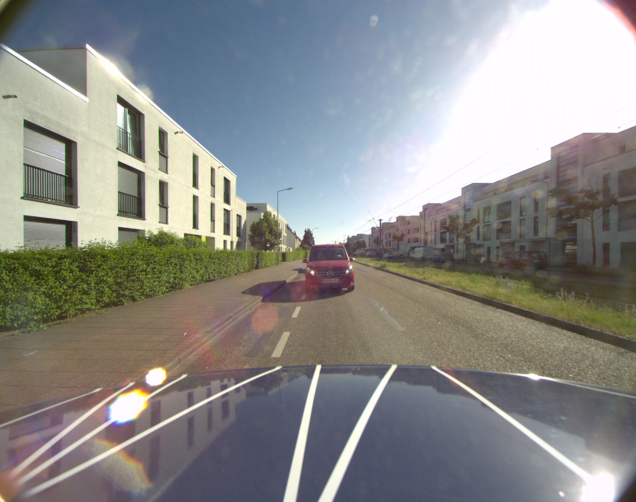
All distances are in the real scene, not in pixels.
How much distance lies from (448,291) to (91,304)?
10.4 meters

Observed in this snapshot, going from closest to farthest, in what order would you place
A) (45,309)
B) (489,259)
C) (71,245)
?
(45,309), (71,245), (489,259)

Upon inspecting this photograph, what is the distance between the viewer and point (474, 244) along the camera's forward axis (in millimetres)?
34524

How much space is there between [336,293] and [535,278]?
469 inches

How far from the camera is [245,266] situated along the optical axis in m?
14.8

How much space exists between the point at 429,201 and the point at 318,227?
29990mm

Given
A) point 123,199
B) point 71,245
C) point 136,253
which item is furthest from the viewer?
point 123,199

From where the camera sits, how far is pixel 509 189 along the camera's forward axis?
110 ft

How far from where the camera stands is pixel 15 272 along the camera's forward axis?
3867mm

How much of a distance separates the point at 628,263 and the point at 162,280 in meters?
33.0

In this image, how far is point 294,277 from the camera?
14.6 metres

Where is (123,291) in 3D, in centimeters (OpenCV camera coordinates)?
(-515, 101, 587)

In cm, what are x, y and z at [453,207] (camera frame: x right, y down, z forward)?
(2605, -887, 4334)

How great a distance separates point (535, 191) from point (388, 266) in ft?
78.4

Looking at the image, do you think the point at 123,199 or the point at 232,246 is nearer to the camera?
the point at 123,199

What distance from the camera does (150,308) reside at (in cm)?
618

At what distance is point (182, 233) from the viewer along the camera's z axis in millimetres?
14034

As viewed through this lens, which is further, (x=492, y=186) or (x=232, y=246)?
(x=492, y=186)

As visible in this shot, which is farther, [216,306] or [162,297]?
[162,297]

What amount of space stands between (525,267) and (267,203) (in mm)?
31746

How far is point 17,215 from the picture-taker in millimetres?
6459

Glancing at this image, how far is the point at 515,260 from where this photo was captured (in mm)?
20789

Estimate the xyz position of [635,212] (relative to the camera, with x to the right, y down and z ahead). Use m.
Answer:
(27.16, -3.51, 19.19)
